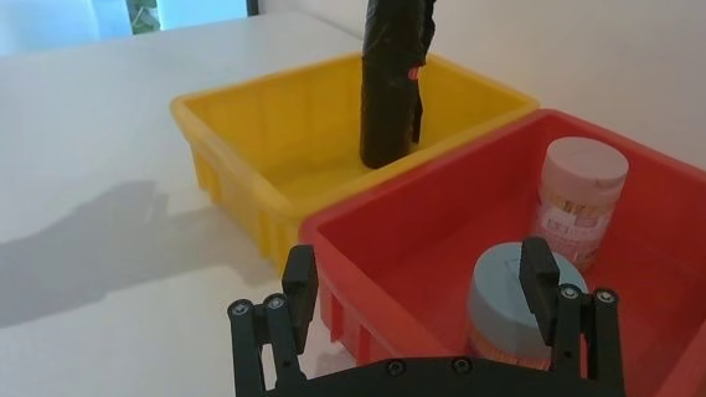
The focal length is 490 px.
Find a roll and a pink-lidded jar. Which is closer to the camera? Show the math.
Roll: pixel (396, 66), depth ≈ 36.4 cm
Pink-lidded jar: pixel (580, 194), depth ≈ 28.9 cm
Depths: 28.9 < 36.4
Closer to the camera: pink-lidded jar
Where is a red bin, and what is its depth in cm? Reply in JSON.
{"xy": [695, 262], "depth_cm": 32.9}
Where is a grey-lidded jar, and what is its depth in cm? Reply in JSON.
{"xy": [506, 302], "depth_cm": 19.9}
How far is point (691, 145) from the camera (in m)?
0.401
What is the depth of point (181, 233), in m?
0.338
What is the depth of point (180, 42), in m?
0.630
